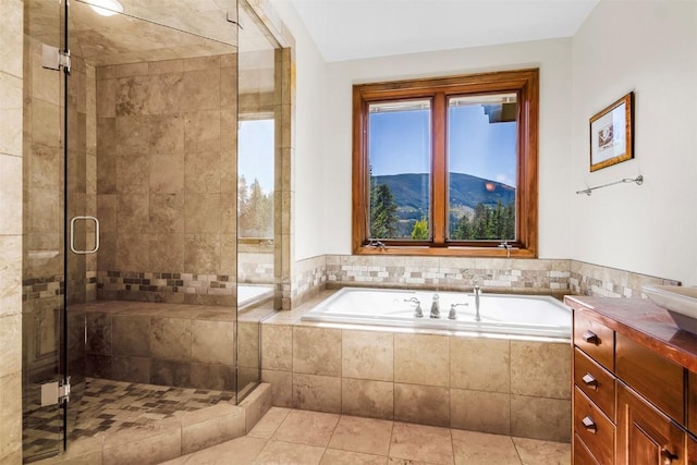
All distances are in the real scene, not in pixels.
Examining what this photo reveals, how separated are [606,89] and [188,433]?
319 centimetres

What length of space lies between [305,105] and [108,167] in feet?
5.34

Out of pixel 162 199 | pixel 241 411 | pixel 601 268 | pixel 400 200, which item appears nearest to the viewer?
pixel 241 411

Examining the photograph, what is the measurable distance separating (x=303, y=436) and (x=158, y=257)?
70.2 inches

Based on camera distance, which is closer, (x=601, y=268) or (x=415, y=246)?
(x=601, y=268)

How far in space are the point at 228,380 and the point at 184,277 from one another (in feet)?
3.25

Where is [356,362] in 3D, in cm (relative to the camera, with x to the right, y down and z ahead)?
(5, 76, 202)

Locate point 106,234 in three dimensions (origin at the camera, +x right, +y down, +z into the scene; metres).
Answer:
(-1.88, 0.02, 2.68)

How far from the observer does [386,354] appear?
1.98m

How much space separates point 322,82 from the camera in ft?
10.3

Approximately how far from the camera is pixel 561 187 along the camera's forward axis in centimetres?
285

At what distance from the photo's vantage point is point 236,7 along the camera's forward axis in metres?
2.06

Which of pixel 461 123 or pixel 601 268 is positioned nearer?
pixel 601 268

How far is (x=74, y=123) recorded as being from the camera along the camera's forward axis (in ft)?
7.04

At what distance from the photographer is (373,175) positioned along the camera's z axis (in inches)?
129

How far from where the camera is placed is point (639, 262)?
6.23 ft

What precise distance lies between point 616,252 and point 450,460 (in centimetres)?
160

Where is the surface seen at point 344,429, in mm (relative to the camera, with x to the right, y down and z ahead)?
(-21, 1080, 1890)

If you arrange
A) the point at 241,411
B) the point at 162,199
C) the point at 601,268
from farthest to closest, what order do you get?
the point at 162,199, the point at 601,268, the point at 241,411

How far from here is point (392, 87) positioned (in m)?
3.14

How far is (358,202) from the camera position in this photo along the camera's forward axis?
3205 millimetres

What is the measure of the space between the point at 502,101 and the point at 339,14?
1.58 metres

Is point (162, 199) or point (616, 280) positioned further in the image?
point (162, 199)
